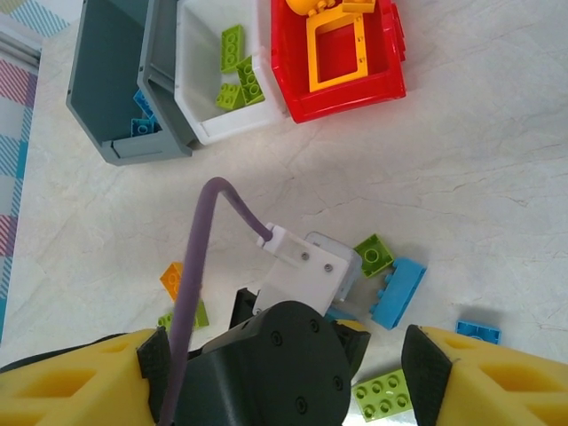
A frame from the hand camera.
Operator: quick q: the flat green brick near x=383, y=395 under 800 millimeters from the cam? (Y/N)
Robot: Y
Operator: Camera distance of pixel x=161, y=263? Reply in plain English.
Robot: Along the camera's viewing axis, pixel x=161, y=263 is 48.8 centimeters out.
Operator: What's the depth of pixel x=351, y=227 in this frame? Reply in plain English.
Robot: The range from the camera to pixel x=351, y=227 is 36.6 centimeters.
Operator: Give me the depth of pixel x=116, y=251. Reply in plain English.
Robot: The camera sees pixel x=116, y=251 at a depth of 53.8 centimeters.
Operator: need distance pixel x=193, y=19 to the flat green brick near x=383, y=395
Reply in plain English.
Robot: Pixel x=193, y=19 and the flat green brick near x=383, y=395 are 48.2 centimeters apart.
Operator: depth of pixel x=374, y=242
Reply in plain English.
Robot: In this image, the depth of pixel x=374, y=242 is roughly 33.4 centimeters.
